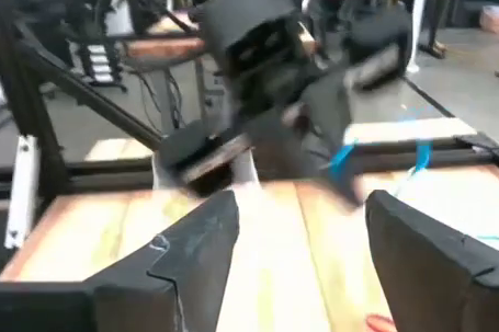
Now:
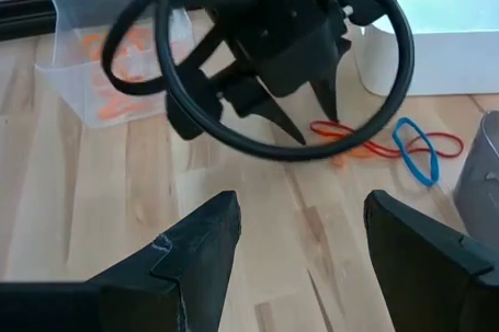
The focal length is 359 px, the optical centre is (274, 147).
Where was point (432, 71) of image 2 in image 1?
hidden
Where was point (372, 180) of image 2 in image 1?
out of view
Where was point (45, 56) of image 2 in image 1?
[136, 210]
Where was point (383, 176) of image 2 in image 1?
out of view
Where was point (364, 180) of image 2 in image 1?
out of view
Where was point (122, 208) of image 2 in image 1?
out of view
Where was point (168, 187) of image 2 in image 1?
out of view
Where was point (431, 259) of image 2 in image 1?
on the gripper
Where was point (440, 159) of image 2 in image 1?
out of view
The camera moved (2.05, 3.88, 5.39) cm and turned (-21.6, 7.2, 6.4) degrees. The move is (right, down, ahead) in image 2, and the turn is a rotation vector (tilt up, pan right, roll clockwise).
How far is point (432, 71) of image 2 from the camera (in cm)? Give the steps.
Same point in image 1: hidden, so can't triangulate
Depth by eye: about 34.8 cm
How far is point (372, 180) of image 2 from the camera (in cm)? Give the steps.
Same point in image 1: out of view, so can't triangulate
Depth by eye: about 31.2 cm
